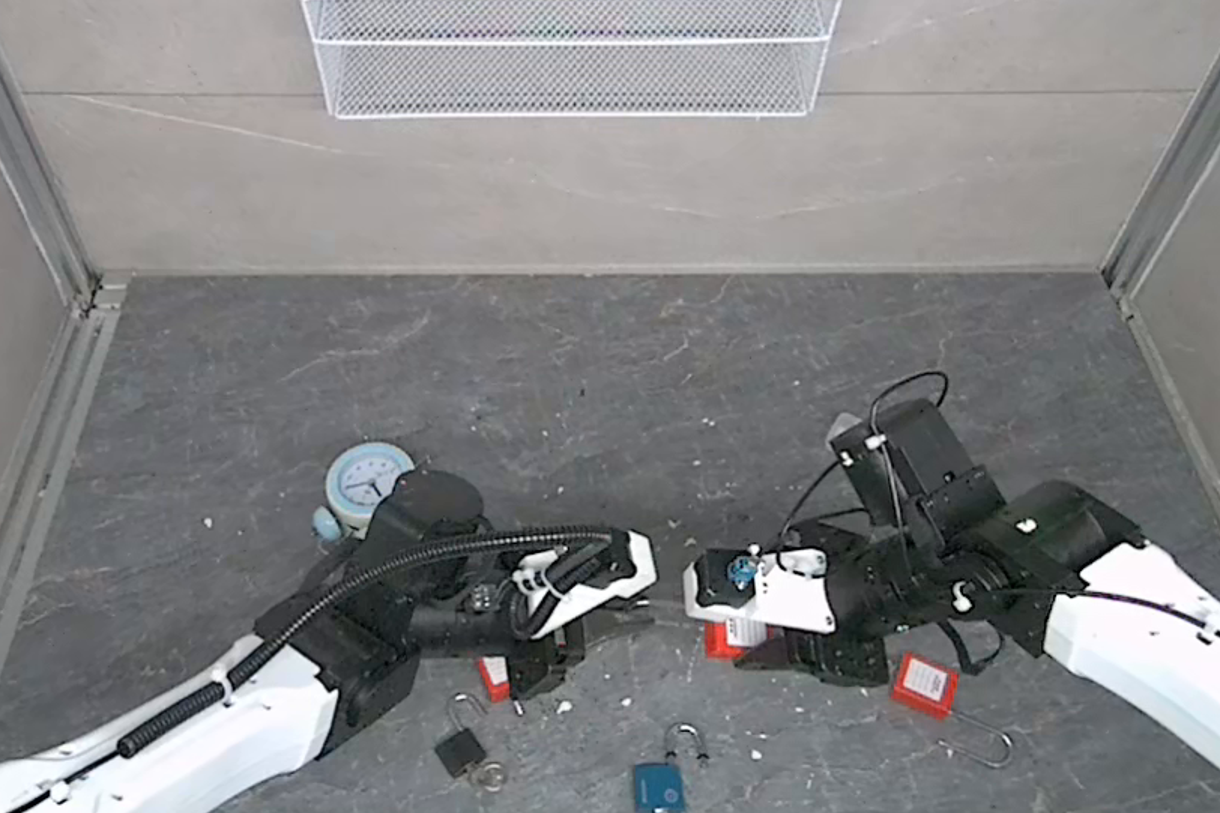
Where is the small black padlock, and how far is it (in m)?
(462, 750), 0.893 m
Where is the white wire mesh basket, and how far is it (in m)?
(694, 14), 0.918 m
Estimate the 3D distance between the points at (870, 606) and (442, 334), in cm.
63.6
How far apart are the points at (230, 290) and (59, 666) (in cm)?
45.5
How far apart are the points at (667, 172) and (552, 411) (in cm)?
28.6
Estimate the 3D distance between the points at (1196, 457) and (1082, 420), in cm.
14.1
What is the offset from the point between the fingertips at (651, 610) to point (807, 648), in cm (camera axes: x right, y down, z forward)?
9.4, 0.9, -7.1
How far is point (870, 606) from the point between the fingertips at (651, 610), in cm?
16.5
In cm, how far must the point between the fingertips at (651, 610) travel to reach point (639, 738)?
18.1
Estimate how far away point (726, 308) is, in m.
1.21
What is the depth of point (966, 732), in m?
0.91
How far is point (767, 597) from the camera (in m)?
0.67
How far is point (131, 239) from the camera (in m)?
1.23
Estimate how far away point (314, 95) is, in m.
0.94
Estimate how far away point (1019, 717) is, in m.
0.92
